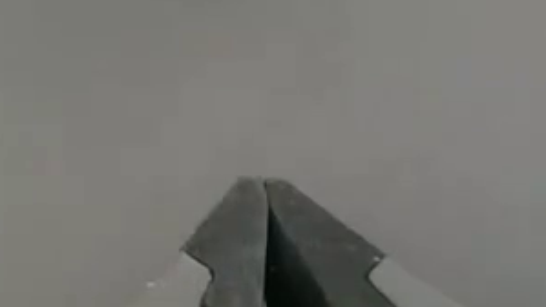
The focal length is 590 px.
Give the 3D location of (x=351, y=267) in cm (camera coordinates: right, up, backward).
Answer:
(0.9, -1.4, -7.4)

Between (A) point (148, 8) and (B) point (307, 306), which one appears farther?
(A) point (148, 8)

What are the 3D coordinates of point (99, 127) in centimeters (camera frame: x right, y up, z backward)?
(-5.2, 0.8, -17.2)

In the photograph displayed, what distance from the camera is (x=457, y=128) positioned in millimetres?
165

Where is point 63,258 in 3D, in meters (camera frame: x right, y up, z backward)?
(-0.059, -0.029, -0.164)

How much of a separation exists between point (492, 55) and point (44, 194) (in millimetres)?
133

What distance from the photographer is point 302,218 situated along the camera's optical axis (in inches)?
3.54

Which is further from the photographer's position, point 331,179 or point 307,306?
point 331,179

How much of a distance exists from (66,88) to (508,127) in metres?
0.126

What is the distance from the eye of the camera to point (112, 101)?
0.173 m

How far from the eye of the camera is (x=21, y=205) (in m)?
0.168

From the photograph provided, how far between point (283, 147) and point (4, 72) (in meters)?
0.091

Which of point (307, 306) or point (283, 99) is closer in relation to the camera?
point (307, 306)

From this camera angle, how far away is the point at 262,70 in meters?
0.172

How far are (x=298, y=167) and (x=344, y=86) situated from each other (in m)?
0.026

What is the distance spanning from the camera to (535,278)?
0.156 m

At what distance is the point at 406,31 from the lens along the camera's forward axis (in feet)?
0.563

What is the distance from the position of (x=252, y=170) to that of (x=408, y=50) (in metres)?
0.056

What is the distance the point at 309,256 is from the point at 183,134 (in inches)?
3.90

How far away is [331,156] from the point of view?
166mm

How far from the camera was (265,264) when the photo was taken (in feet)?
0.268
